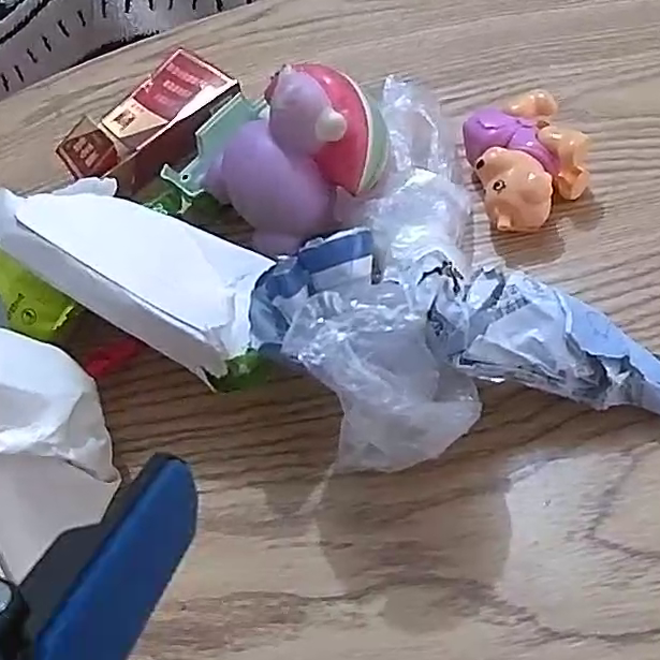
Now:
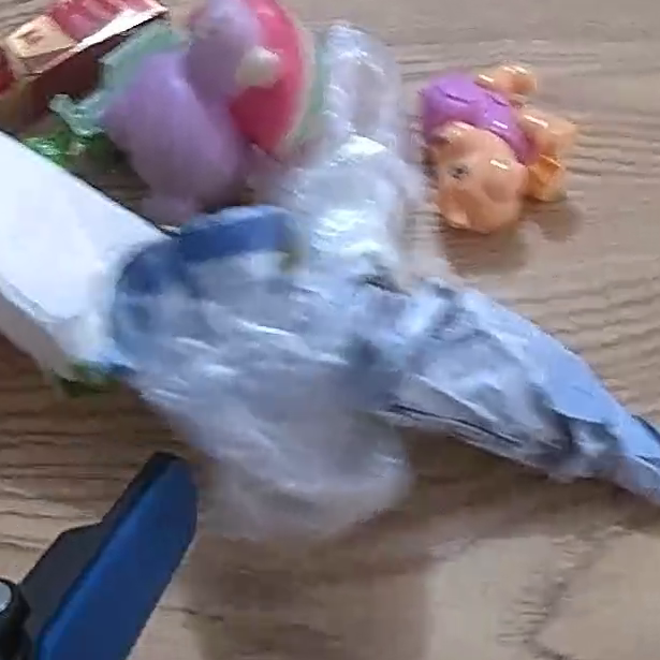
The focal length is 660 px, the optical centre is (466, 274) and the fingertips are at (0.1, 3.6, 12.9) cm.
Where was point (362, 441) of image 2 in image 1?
[446, 387]
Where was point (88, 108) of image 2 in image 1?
[189, 173]
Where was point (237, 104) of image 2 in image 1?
[319, 157]
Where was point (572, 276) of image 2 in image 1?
[600, 256]
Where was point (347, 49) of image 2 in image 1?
[397, 99]
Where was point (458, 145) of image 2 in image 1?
[495, 165]
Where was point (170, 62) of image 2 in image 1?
[257, 130]
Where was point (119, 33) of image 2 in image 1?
[202, 108]
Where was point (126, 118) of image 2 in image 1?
[225, 178]
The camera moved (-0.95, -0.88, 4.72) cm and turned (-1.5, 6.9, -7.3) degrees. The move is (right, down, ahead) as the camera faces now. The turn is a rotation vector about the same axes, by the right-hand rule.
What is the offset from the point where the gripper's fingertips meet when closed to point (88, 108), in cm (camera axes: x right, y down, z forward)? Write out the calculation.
Same point in image 1: (189, 173)
Lens distortion: too large to triangulate
Depth by eye ≈ 19.1 cm
Right of the camera ≈ -12.8 cm
Down from the camera ≈ -5.6 cm
Offset = (right, down, depth) - fingertips = (-12.8, -5.6, 19.1) - (0.1, 3.6, 12.9) = (-12.9, -9.2, 6.2) cm
Would closing now pinch that exact spot? no
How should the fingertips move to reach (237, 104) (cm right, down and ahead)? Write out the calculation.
Same point in image 1: (319, 157)
Lens distortion: too large to triangulate
Depth by eye ≈ 16.6 cm
Right of the camera ≈ -6.2 cm
Down from the camera ≈ -4.6 cm
Offset = (right, down, depth) - fingertips = (-6.2, -4.6, 16.6) - (0.1, 3.6, 12.9) = (-6.3, -8.2, 3.7) cm
Would closing now pinch that exact spot? no
